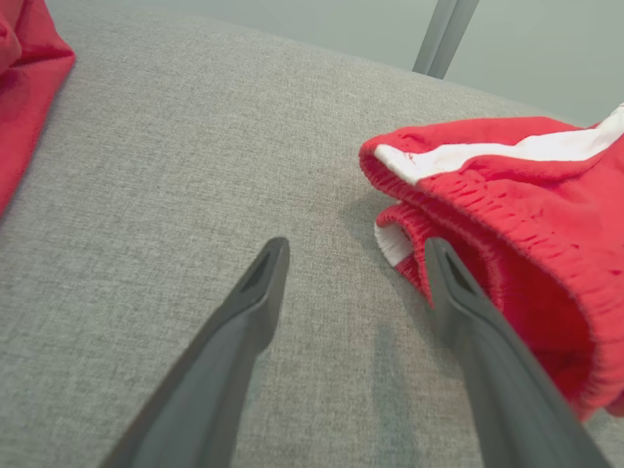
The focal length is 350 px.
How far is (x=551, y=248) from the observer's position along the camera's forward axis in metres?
0.092

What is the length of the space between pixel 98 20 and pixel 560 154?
0.331 metres

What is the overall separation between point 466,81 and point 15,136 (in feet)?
2.274

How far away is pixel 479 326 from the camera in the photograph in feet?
0.236

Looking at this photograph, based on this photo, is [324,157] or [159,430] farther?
[324,157]

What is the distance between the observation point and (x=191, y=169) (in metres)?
0.165

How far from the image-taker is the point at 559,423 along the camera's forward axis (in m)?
0.054

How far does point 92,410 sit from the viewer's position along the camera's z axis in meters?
0.102

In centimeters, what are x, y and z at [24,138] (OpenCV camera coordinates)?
(-12.3, -4.1, 15.3)

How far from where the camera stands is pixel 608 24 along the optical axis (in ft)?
1.728

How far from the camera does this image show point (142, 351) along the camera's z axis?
11.3cm

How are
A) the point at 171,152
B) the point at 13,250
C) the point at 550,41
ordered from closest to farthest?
1. the point at 13,250
2. the point at 171,152
3. the point at 550,41

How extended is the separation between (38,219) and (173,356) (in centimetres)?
7.8

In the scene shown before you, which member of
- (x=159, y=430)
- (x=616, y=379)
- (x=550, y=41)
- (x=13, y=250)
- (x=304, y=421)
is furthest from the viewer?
(x=550, y=41)

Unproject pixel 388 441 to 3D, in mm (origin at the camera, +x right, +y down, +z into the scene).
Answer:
(24, 66, 107)

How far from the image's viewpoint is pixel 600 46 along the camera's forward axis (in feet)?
1.820

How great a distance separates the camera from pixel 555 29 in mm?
547

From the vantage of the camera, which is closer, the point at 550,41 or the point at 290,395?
the point at 290,395

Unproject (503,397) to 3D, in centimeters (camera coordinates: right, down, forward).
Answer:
(3.5, 3.0, 6.0)

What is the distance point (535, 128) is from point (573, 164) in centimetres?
3.4

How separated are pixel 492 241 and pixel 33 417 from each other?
5.74 inches

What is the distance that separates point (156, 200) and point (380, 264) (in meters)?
0.099

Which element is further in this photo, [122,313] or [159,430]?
[122,313]
